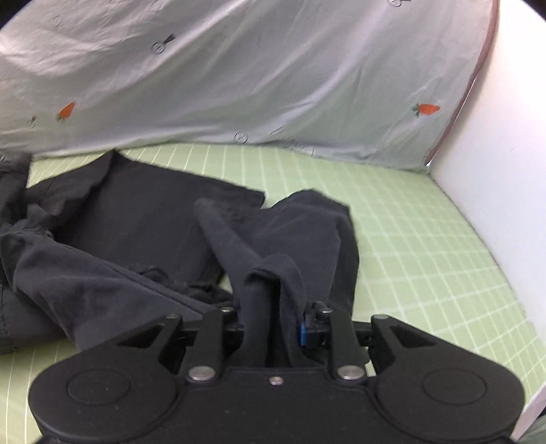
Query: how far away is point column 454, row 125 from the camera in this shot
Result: 19.4 in.
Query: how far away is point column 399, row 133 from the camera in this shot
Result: 20.7 in.
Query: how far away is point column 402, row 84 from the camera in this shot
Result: 17.0 in.
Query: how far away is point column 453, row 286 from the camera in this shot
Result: 13.4 in.
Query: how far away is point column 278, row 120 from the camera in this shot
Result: 20.6 in.
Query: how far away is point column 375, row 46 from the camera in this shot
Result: 15.0 in.
